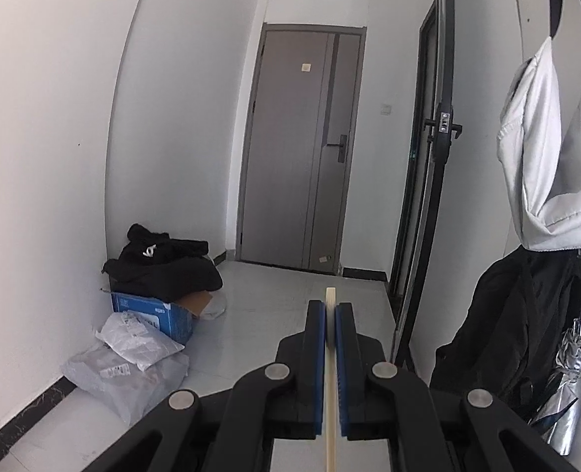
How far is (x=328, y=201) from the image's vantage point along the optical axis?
233.7cm

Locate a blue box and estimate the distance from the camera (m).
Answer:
(154,315), 1.101 m

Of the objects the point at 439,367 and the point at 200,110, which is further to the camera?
the point at 200,110

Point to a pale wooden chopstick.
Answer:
[330, 419]

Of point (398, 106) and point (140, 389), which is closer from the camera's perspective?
point (140, 389)

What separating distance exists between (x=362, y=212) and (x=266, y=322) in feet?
3.87

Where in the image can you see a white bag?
[561, 156]

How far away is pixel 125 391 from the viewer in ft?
2.51

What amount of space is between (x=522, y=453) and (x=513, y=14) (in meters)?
0.91

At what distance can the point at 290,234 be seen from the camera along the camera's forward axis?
2455mm

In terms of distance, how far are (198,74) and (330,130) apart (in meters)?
1.09

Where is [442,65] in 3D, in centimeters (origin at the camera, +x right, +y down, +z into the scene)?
(42.1, -49.7, 70.0)

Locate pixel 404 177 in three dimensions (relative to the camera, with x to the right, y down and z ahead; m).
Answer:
(0.849, -0.447, 2.169)

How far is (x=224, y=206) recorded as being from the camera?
7.762ft

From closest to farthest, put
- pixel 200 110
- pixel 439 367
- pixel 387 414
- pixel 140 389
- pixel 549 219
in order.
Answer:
pixel 387 414
pixel 549 219
pixel 439 367
pixel 140 389
pixel 200 110

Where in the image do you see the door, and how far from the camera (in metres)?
(298, 156), 2.314 metres

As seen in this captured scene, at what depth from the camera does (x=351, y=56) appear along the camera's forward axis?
2.06 metres

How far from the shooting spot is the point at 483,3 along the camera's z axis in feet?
2.03

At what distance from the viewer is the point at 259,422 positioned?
64 millimetres

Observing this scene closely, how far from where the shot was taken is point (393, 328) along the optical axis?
5.252 feet

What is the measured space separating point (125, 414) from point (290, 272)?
1776mm
